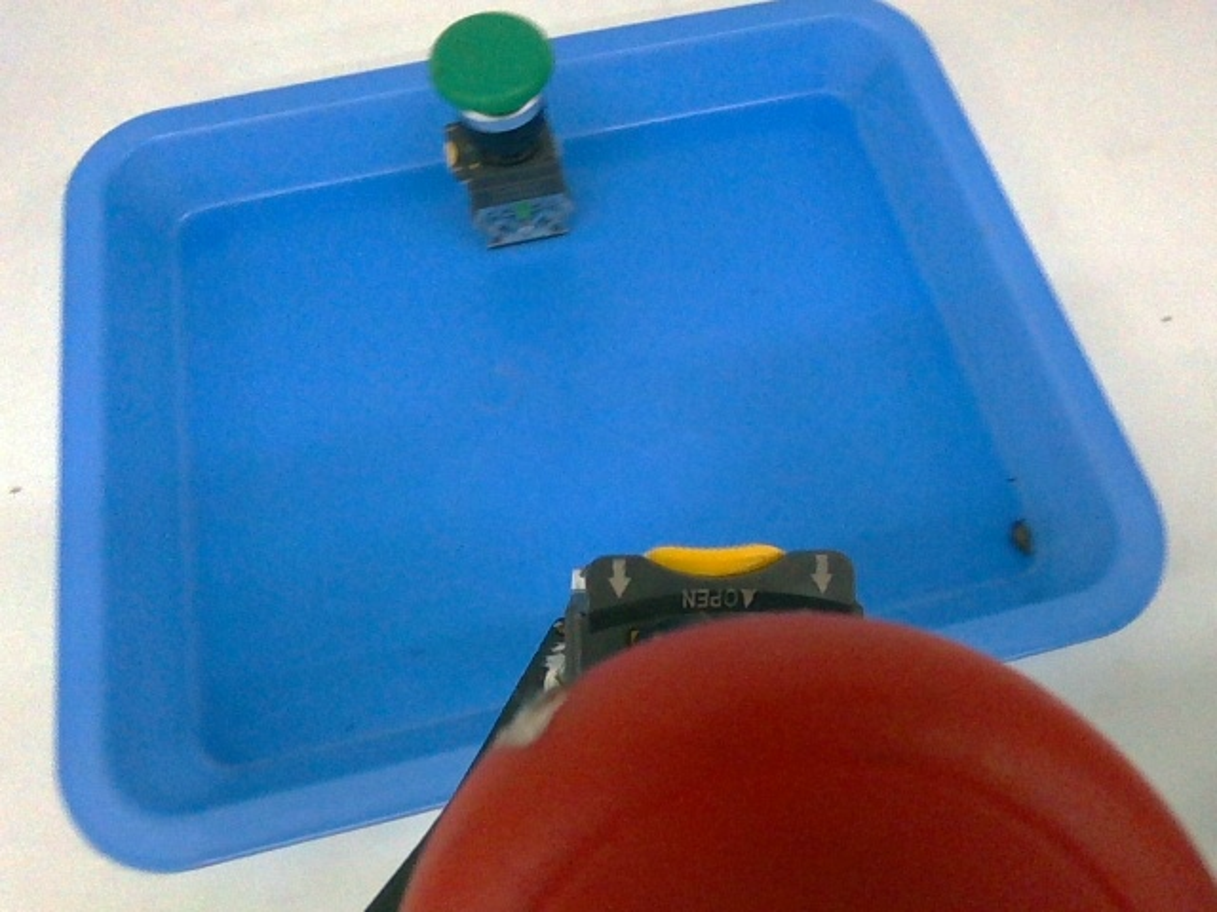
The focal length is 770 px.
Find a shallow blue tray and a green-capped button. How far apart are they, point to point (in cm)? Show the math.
Shallow blue tray: at (134, 572), depth ~ 23.5 cm
Green-capped button: at (495, 105), depth ~ 22.6 cm
Offset in the image plane ~ 17.9 cm
Depth offset = 23.5 - 22.6 = 0.9 cm
Total distance = sqrt(offset in the image plane**2 + depth offset**2) = sqrt(17.9**2 + 0.9**2) = 17.9 cm
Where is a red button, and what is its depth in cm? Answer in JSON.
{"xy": [818, 781], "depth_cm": 6.1}
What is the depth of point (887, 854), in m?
0.063
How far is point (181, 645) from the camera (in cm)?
24.0
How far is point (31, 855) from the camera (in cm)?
22.2
